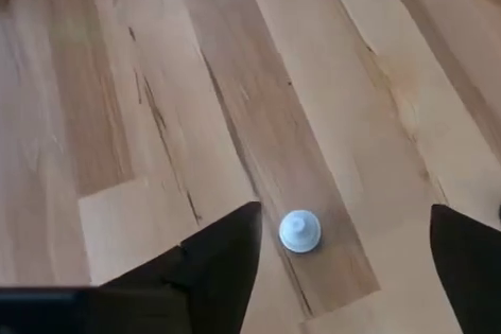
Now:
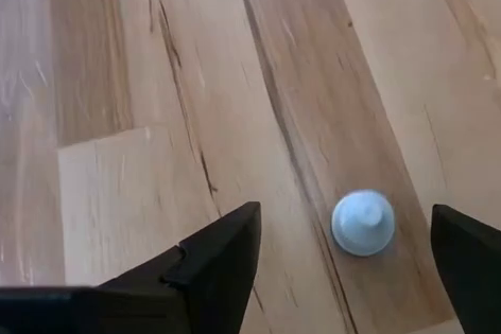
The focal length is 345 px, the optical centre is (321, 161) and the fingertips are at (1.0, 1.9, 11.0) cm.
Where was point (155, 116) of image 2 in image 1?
[149, 168]
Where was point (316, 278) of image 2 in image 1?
[276, 271]
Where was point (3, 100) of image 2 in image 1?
[30, 164]
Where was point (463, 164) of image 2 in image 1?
[377, 181]
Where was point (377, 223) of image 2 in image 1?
[303, 228]
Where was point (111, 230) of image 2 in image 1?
[124, 257]
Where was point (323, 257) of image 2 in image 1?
[280, 256]
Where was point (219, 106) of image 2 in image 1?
[197, 156]
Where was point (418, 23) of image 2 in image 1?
[340, 78]
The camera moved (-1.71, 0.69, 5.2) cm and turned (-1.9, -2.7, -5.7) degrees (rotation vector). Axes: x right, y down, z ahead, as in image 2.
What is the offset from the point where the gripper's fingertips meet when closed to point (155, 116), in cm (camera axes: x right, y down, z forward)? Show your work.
Same point in image 1: (149, 168)
Lens distortion: small
With the camera's turn undone = (149, 168) rotated by (1.9, 2.7, 5.7) degrees = (169, 141)
Disparity in y = 141 - 116 = 25 px
Pixels from centre = 141 - 161 = -20 px
Depth = (focal length · move down - pixels from centre · move ahead) / disparity = (345 · 0.69 - (-20) · 5.2) / 25 = (238.05 - (-104)) / 25 = 342.05 / 25 = 13.7 cm
Right of the camera = (x - centre x) · depth / focal length = (155 - 321) · 13.7 / 345 = -6.6 cm
Down from the camera = (y - centre y) · depth / focal length = (116 - 161) · 13.7 / 345 = -1.8 cm
Offset = (right, down, depth) - fingertips = (-6.6, -1.8, 13.7) - (1.0, 1.9, 11.0) = (-7.6, -3.7, 2.7) cm
Is that point where the fingertips would close? no
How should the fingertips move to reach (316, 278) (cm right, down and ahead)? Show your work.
Same point in image 1: (276, 271)
Lens distortion: small
With the camera's turn undone = (276, 271) rotated by (1.9, 2.7, 5.7) degrees = (283, 254)
Disparity in x = 283 - 316 = -33 px
Pixels from centre = 283 - 321 = -38 px
Depth = (focal length · move right - pixels from centre · move ahead) / disparity = (345 · (-1.71) - (-38) · 5.2) / (-33) = (-589.95 - (-197.6)) / (-33) = -392.35 / (-33) = 11.9 cm
Right of the camera = (x - centre x) · depth / focal length = (316 - 321) · 11.9 / 345 = -0.2 cm
Down from the camera = (y - centre y) · depth / focal length = (278 - 161) · 11.9 / 345 = 4.0 cm
Offset = (right, down, depth) - fingertips = (-0.2, 4.0, 11.9) - (1.0, 1.9, 11.0) = (-1.2, 2.1, 0.9) cm
Is that point where the fingertips would close? no
